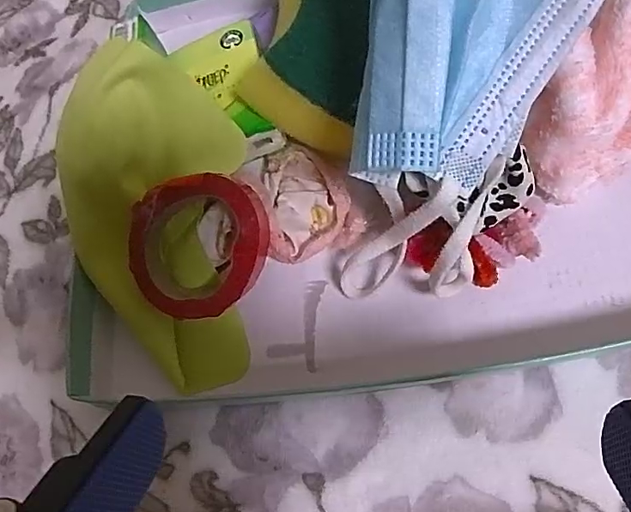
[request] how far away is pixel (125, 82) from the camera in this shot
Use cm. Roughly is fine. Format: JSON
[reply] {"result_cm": 20}
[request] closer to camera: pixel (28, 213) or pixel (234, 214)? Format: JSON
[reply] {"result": "pixel (234, 214)"}
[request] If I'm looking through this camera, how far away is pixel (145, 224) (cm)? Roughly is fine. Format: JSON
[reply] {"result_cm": 20}
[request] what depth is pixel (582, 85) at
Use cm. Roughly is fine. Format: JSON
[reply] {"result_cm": 18}
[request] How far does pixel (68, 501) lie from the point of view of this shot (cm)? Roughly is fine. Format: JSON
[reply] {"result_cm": 7}
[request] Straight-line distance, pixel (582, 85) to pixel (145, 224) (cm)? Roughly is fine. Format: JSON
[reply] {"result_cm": 18}
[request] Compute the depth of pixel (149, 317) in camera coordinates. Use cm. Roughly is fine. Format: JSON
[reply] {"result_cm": 21}
